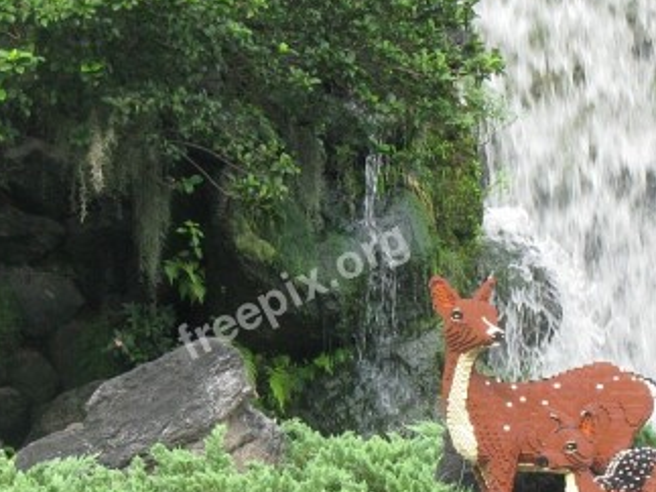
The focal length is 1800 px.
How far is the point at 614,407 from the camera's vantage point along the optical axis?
9.22 m

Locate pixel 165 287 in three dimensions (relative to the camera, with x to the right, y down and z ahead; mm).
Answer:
(-1395, 359, 15458)

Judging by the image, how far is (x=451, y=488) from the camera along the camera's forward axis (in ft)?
31.7

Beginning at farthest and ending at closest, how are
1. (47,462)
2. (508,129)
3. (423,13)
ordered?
1. (508,129)
2. (423,13)
3. (47,462)

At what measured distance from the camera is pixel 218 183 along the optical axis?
13888 mm

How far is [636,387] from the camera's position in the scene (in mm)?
9318

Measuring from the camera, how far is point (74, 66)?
1244cm

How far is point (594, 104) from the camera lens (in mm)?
19464

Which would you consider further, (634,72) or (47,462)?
(634,72)

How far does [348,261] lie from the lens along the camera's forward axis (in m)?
15.1

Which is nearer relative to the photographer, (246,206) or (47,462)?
(47,462)

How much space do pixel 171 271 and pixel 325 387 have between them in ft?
5.41

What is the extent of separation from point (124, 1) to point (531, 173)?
299 inches

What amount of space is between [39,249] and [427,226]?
3372 millimetres

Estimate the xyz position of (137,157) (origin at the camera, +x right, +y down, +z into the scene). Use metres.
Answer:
(-1.44, -0.66, 13.63)

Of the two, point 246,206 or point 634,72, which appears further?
point 634,72

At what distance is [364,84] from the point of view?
13616 mm

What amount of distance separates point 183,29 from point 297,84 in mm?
1159

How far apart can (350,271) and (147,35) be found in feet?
10.7

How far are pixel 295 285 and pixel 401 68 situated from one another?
212 centimetres

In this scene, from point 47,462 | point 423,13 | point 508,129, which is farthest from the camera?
point 508,129

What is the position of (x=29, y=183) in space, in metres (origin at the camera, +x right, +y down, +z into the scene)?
(-2.53, -0.52, 15.34)

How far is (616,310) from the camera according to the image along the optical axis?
712 inches
